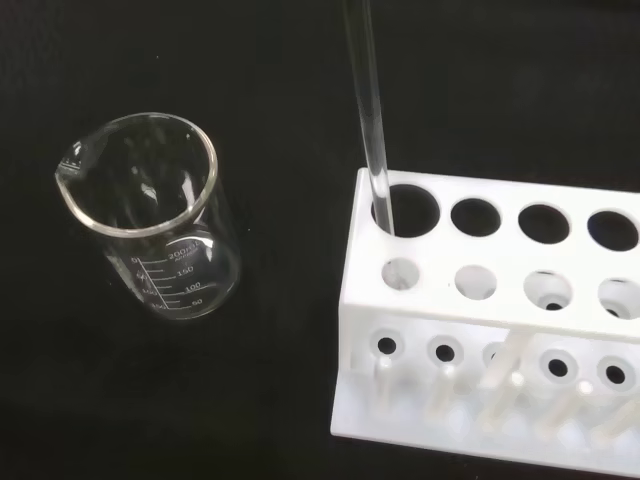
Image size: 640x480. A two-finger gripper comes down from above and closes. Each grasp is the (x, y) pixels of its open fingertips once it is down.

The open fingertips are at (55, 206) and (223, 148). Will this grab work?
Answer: Yes

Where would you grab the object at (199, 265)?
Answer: [[63, 246], [242, 173]]

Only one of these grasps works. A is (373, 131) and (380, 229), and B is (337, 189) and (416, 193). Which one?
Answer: B

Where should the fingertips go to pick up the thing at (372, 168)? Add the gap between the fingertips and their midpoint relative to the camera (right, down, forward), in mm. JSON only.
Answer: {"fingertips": [[342, 183], [411, 181]], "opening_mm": 31, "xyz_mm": [24, -26, 273]}

